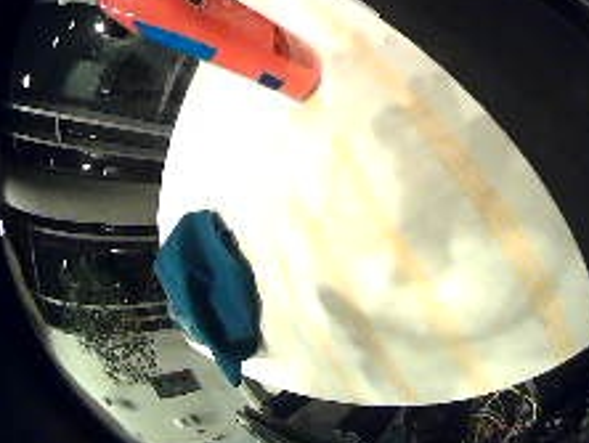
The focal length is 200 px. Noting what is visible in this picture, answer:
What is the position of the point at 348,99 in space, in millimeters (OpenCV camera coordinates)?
(41, -101, 142)

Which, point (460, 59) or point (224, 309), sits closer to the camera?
point (224, 309)

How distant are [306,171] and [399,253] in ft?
0.363

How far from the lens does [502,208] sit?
0.073 m

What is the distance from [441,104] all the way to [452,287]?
12.2cm

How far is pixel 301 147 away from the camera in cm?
19.0

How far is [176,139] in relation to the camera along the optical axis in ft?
2.513

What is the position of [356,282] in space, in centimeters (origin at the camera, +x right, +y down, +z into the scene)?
(4.7, 5.1, 15.9)

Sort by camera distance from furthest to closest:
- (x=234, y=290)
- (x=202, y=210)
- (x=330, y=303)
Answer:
(x=202, y=210)
(x=234, y=290)
(x=330, y=303)

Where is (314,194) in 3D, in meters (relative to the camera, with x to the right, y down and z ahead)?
(0.017, -0.024, 0.182)

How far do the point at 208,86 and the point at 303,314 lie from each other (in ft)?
1.857

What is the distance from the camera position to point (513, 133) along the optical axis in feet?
1.114

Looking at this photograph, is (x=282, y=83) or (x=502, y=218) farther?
(x=282, y=83)

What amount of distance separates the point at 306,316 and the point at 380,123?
20.1 cm

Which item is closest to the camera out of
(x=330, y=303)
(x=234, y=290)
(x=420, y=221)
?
(x=420, y=221)

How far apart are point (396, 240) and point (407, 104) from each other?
97mm

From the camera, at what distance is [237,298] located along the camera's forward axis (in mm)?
271

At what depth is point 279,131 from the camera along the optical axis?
0.216 metres

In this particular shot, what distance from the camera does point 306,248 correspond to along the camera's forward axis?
19.8 cm

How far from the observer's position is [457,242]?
97mm

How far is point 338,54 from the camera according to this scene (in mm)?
144

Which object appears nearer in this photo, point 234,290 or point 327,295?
point 327,295

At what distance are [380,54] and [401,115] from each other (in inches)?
2.41
